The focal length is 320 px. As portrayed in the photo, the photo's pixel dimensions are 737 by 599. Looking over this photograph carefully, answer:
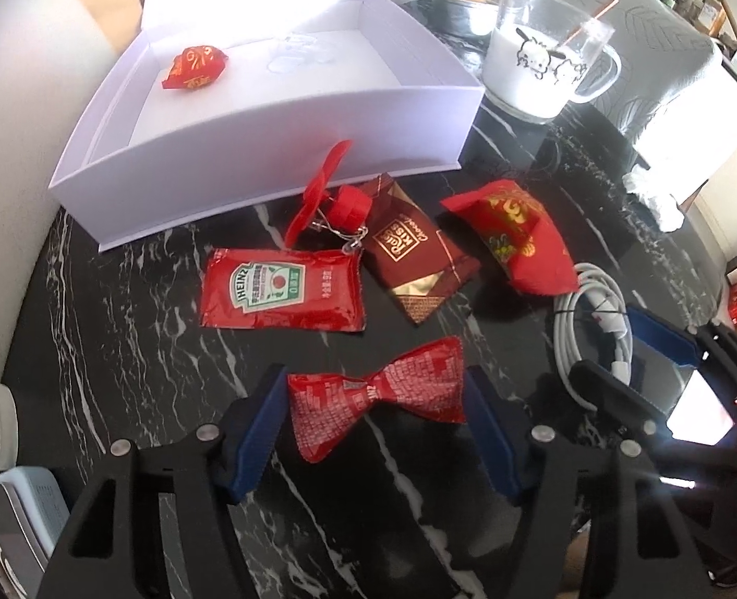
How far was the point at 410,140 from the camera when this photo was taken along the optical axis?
14.8cm

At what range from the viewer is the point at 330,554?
0.332ft

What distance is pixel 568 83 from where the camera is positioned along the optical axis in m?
0.157

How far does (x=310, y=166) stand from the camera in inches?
5.77

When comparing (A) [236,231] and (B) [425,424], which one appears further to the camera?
(A) [236,231]

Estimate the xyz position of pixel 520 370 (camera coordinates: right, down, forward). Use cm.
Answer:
(7.1, 3.4, 13.6)

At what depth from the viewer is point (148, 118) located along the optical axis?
0.179 metres

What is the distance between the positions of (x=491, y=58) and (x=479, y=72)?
63 millimetres

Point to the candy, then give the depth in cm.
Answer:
[383, 396], 10.8 cm

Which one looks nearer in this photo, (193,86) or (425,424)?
(425,424)

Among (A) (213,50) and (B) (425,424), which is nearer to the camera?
(B) (425,424)

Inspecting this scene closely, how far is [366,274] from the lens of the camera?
0.483 feet

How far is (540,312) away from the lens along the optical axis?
0.147 meters

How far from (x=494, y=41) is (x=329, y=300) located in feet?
0.734

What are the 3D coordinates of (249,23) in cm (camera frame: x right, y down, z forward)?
(-11.7, -26.1, 20.4)

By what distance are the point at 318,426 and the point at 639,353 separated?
18.7 centimetres

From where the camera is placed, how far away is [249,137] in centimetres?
11.8

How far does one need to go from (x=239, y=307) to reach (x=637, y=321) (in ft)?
0.678
